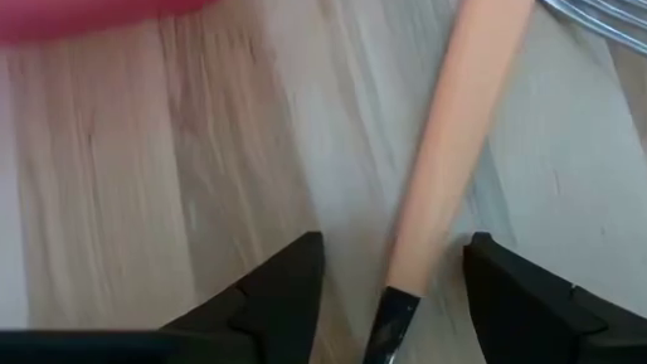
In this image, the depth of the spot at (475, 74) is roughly 3.9 inches.
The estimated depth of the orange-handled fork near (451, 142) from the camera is 3.9 inches.
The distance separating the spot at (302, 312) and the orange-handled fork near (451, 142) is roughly 2.1 inches.
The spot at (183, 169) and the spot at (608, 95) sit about 4.5 inches from each other.
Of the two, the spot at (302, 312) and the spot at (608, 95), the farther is the spot at (608, 95).
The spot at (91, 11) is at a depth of 4.3 inches.
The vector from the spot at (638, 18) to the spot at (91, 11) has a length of 5.8 inches.
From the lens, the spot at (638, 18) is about 4.2 inches away.
